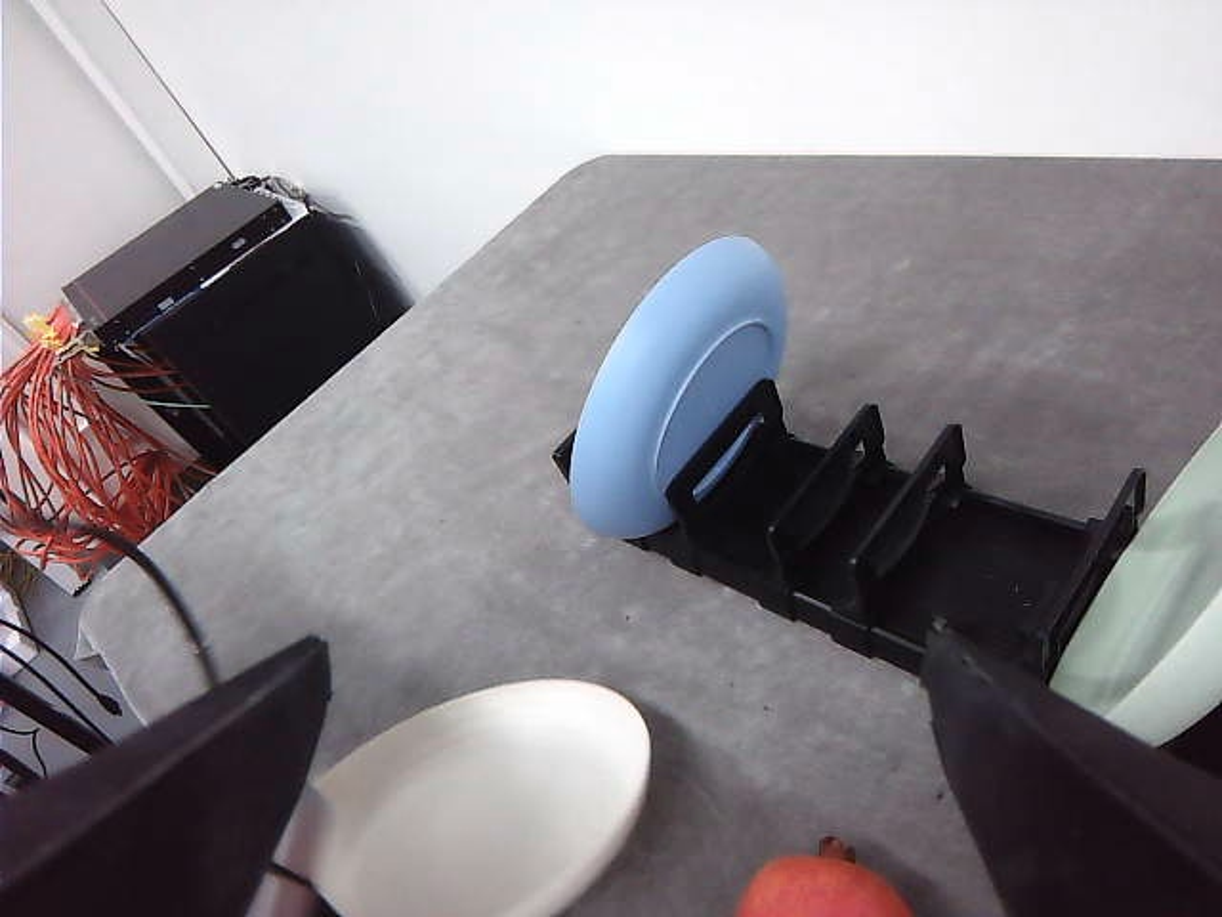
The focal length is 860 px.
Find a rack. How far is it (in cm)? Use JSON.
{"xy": [871, 553], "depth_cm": 44.4}
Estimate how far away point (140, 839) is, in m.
0.079
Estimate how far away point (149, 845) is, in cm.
8.0
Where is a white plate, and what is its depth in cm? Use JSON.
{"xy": [493, 803], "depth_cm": 47.0}
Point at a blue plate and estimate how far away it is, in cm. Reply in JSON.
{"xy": [701, 339], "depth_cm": 46.3}
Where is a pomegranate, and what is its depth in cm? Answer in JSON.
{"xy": [795, 887], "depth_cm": 34.7}
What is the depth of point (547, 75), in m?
1.078
